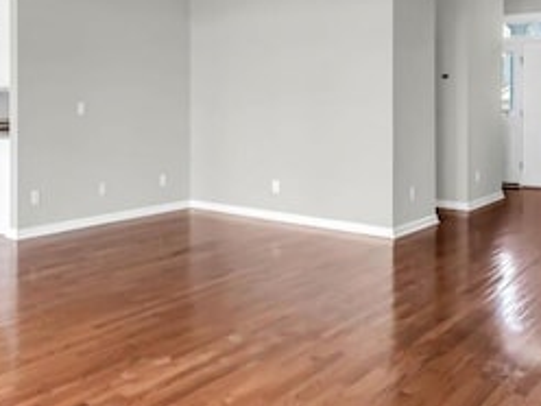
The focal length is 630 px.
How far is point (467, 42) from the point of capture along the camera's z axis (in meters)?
7.53

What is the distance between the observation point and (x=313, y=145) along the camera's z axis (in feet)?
20.7

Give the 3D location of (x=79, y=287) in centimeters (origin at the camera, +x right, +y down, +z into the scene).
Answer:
(-131, 56, 427)

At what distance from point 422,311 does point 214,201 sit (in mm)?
3355

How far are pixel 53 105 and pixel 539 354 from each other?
4.19m

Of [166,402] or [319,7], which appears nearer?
[166,402]

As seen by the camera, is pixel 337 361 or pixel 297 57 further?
pixel 297 57

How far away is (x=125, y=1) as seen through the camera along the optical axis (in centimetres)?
618

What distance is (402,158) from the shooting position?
6094mm

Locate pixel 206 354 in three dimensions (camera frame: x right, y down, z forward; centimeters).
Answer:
(-35, 74, 330)

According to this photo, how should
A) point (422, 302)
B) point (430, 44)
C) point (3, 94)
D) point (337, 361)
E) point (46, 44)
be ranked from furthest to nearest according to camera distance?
point (3, 94)
point (430, 44)
point (46, 44)
point (422, 302)
point (337, 361)

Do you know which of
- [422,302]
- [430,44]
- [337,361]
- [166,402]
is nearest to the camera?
[166,402]

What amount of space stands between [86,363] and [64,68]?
340 centimetres

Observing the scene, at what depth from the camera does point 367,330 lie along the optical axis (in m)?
3.77

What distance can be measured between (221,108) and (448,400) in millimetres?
4494

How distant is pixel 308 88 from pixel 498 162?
3.47 m

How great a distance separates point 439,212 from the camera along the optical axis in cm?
756

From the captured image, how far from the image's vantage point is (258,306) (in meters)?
4.06

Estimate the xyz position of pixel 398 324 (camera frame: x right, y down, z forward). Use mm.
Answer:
(678, 647, 3899)

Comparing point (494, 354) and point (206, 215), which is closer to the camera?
point (494, 354)

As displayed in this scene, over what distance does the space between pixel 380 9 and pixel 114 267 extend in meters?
3.25

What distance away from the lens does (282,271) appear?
4.87m

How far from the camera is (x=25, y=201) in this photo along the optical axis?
5449 millimetres
